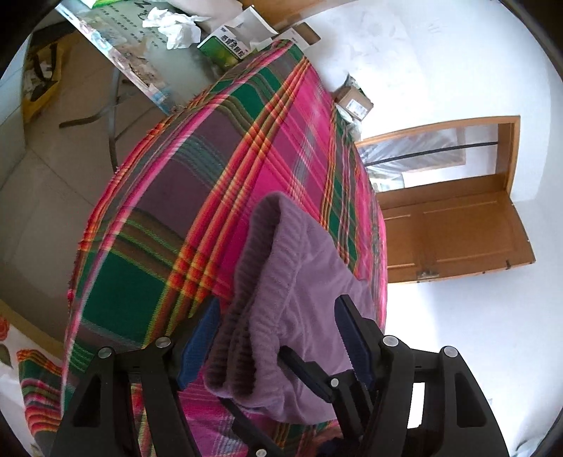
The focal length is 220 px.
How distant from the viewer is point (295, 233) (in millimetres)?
145

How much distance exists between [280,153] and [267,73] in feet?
0.410

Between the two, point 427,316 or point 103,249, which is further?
point 427,316

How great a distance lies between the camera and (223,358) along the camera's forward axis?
0.109 metres

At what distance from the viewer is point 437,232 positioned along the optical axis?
1.483 m

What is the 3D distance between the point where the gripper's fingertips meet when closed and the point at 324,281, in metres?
0.091

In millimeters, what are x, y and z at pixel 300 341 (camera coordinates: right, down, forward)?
(16, 78, 156)

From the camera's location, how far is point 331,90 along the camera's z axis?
3.687 ft

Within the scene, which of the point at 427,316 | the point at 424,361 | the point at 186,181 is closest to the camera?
the point at 424,361

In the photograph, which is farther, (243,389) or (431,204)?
(431,204)

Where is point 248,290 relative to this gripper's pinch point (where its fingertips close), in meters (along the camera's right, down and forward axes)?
(-0.020, -0.003, 0.005)

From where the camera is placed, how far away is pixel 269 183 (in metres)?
0.189

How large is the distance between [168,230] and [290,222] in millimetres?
78

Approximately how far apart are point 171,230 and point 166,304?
0.132ft

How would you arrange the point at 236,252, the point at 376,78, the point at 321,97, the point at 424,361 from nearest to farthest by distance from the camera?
1. the point at 424,361
2. the point at 236,252
3. the point at 321,97
4. the point at 376,78

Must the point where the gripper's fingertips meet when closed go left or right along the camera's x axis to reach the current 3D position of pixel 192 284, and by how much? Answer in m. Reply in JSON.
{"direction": "left", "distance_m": 0.050}

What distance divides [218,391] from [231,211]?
4.65 inches

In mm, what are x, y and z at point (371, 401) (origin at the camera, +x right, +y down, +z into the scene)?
(75, 132, 129)

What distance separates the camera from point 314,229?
0.178 m

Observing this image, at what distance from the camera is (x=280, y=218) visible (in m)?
0.143

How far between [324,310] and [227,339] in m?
0.120

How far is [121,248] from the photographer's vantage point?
8.4 centimetres

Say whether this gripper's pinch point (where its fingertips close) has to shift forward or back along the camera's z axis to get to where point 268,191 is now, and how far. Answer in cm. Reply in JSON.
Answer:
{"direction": "forward", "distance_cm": 5.6}

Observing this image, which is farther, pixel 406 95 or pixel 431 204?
pixel 431 204

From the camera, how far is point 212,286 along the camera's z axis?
0.127 meters

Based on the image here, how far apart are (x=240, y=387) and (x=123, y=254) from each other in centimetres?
9.3

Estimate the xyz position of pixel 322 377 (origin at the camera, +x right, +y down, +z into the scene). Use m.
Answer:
(0.030, 0.099, 0.133)
